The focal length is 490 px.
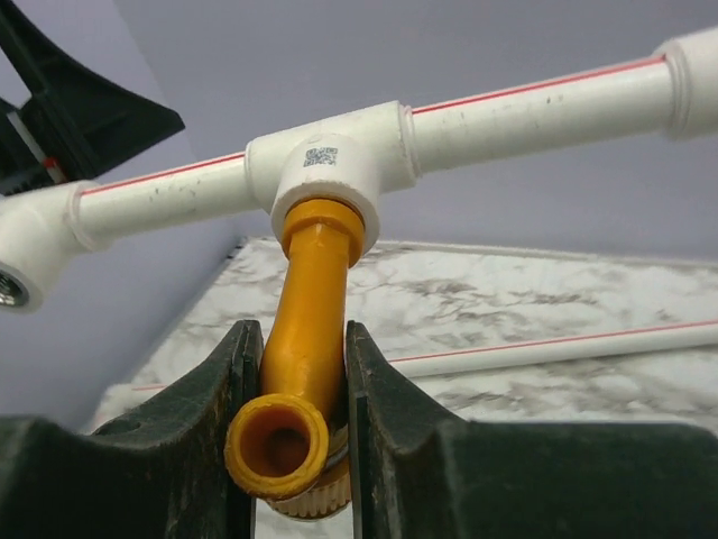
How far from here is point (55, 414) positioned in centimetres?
65.0

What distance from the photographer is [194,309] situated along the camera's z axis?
78.2 centimetres

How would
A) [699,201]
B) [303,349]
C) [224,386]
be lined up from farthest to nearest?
[699,201] → [303,349] → [224,386]

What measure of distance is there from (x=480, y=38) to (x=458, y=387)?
0.383 m

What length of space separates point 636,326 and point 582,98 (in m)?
0.465

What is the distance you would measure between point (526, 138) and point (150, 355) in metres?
0.682

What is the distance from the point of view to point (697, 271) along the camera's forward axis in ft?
1.960

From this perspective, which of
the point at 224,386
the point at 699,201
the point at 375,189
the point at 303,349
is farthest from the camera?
the point at 699,201

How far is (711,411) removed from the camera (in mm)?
468

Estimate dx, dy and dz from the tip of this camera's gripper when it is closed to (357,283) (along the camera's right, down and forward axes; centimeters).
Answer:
(1.3, 0.1, 58.3)

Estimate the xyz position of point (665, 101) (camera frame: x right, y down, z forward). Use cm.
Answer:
(10.3, -5.6, 17.0)

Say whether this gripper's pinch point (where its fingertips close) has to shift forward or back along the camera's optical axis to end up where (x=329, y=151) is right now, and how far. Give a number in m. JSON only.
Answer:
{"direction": "forward", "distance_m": 0.023}

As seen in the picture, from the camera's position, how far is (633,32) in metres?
0.484

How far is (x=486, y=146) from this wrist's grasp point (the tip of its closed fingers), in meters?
0.096

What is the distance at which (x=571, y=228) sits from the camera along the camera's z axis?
658mm

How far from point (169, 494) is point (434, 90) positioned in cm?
61.1

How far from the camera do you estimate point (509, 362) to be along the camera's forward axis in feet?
1.802

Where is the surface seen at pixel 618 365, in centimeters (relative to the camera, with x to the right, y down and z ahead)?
(27.0, 10.0, 52.6)

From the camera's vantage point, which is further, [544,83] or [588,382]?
[588,382]

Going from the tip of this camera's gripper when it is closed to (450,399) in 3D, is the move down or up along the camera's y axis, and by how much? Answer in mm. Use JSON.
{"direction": "down", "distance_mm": 122}

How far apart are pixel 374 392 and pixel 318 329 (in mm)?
38

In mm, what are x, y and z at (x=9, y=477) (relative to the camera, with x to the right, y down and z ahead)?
(-23, 14, 30)

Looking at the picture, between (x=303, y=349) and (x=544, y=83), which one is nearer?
(x=303, y=349)

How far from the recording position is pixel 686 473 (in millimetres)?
34

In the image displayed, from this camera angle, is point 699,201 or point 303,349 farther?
point 699,201

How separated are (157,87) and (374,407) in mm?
828

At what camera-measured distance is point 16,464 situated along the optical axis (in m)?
0.031
